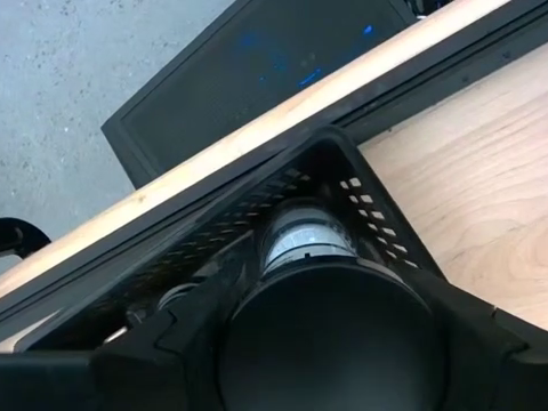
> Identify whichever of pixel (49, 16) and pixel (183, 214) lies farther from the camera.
pixel (49, 16)
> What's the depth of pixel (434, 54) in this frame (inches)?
~5.3 inches
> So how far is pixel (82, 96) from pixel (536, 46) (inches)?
~47.7 inches
